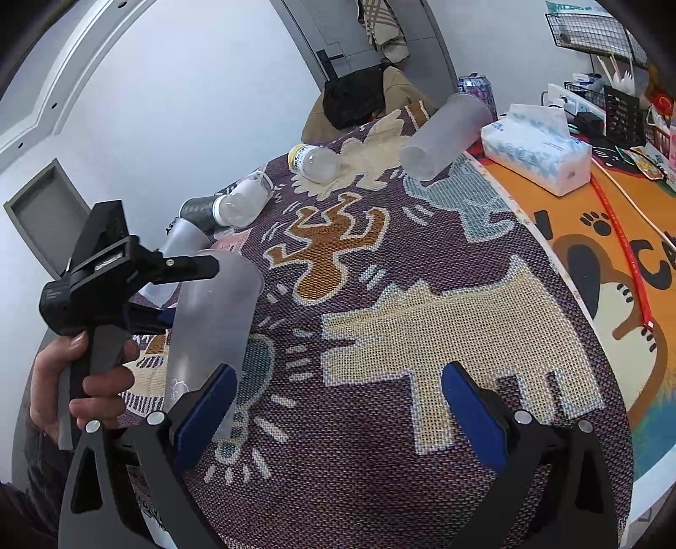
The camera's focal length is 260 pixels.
Measured point to point, the tissue pack at 536,156 and the spot at 441,309 are 8.7 inches apart.
The spot at 505,396 has a depth from the camera of 4.7 inches.
From the viewpoint of this photo, the spot at 415,388 is 5.9 inches away.
In this image, the depth of the tissue pack at 536,156 is roughly 7.7 inches.
Of the spot at 441,309 and the spot at 354,288, the more remote from the camera is the spot at 354,288.
The camera depth at the spot at 235,424 is 7.1 inches.
Measured from the camera, the closer of the spot at 524,327 and the spot at 290,419 is the spot at 524,327.
